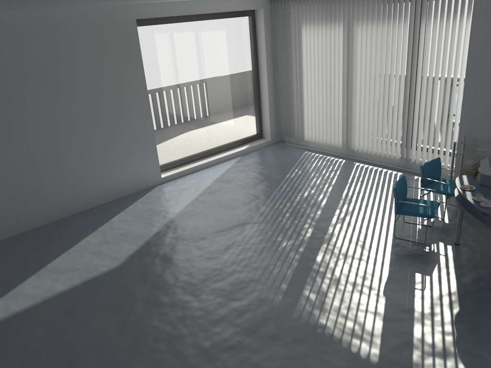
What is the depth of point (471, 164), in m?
6.571
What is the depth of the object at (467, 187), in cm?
480.5
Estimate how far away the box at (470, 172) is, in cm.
665.9
